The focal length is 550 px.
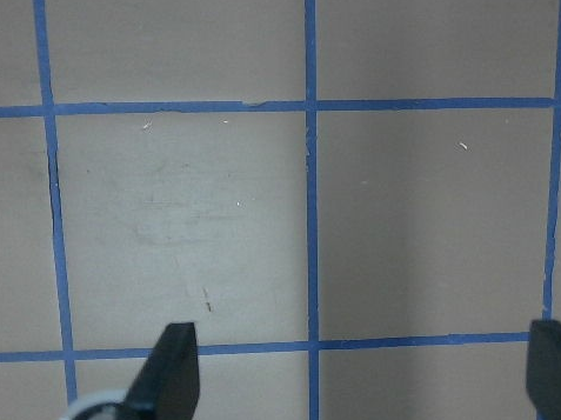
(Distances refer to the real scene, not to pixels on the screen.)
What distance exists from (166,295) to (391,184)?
0.243 metres

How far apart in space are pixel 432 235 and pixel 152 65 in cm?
31.0

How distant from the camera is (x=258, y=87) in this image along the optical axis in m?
0.510

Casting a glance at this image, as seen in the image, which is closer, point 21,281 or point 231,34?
point 231,34

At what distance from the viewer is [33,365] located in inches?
22.05

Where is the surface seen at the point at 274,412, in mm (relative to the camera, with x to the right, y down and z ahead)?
(-6, 206, 567)

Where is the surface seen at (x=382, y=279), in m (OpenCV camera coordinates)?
(0.101, 0.069, 0.541)

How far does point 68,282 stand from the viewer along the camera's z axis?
54.5cm

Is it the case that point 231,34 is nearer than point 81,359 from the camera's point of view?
Yes

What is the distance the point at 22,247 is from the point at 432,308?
400 millimetres

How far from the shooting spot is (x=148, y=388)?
0.374ft

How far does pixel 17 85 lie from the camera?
0.513 m

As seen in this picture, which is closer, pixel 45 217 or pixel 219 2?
pixel 219 2

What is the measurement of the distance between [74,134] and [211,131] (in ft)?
0.408

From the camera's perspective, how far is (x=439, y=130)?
0.514m

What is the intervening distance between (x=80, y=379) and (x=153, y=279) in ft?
0.415

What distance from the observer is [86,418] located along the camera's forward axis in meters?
0.101

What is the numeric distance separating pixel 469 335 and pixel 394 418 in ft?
0.381

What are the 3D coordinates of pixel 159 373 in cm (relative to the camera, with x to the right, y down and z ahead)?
(-2.6, 3.5, 12.0)

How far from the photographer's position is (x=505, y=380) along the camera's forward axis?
1.834 ft

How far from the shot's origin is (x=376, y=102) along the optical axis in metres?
0.511
